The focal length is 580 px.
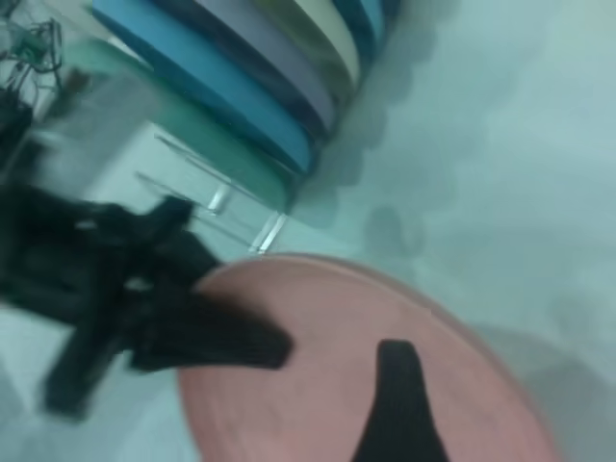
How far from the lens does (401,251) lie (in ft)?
1.38

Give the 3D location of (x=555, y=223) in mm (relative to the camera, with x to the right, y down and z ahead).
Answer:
(154, -7, 359)

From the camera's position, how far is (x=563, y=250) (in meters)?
0.35

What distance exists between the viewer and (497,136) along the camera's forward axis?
40.5cm

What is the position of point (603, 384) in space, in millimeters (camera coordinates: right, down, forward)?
(161, 80, 316)

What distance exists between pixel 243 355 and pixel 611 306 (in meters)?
0.20

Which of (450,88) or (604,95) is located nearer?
(604,95)

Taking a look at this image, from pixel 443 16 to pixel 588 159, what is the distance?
19.0 centimetres

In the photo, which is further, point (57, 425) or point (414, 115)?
point (57, 425)

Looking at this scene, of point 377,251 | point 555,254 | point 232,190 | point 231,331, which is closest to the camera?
point 231,331

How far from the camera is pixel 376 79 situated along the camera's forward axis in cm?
50.5

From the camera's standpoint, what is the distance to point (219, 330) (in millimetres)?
296

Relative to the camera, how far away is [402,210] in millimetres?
434

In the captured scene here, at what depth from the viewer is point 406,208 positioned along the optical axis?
17.02 inches

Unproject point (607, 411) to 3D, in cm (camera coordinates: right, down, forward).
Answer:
(16.1, 9.3, 31.1)

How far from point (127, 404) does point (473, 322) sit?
34.7 centimetres

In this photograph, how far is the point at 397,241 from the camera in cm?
42.8

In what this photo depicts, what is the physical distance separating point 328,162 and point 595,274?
0.24 meters

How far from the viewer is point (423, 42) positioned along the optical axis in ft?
1.59

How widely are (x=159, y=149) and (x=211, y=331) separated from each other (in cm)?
44.3

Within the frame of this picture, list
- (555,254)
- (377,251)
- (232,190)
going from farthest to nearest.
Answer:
(232,190) → (377,251) → (555,254)

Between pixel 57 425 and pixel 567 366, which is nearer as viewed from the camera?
pixel 567 366

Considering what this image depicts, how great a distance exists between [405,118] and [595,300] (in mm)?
202
